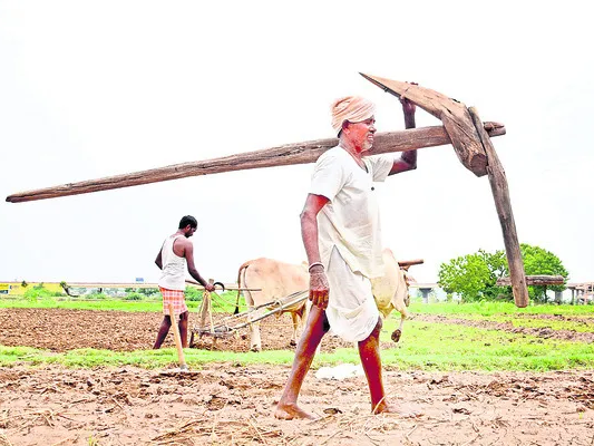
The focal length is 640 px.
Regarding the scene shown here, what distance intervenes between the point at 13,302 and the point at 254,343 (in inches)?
831

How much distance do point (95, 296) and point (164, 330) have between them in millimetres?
29554

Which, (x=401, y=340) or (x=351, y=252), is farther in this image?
(x=401, y=340)

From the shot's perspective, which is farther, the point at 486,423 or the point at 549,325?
the point at 549,325

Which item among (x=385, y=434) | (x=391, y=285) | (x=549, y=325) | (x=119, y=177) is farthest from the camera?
(x=549, y=325)

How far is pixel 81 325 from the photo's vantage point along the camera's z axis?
1547 cm

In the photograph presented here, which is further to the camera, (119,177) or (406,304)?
(406,304)

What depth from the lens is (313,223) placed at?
4001 millimetres

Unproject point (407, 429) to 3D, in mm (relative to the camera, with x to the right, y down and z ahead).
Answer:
(654, 1225, 3794)

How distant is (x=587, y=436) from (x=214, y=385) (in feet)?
9.84

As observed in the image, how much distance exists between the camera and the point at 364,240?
165 inches

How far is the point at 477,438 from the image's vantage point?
12.1ft

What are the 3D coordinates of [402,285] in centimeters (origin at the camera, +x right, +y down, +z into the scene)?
(194, 115, 1170)

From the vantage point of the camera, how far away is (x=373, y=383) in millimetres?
4132

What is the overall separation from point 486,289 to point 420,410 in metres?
34.5

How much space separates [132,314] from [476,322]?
35.7 feet

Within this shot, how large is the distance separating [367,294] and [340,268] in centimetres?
25

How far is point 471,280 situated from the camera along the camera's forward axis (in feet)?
119

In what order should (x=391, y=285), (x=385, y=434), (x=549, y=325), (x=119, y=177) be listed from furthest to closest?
(x=549, y=325) > (x=391, y=285) > (x=119, y=177) > (x=385, y=434)

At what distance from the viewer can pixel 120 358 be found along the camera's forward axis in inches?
295

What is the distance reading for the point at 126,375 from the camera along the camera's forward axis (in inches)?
239

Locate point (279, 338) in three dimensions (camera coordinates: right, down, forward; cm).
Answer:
(-37, 237, 1312)

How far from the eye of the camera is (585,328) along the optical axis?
49.9ft
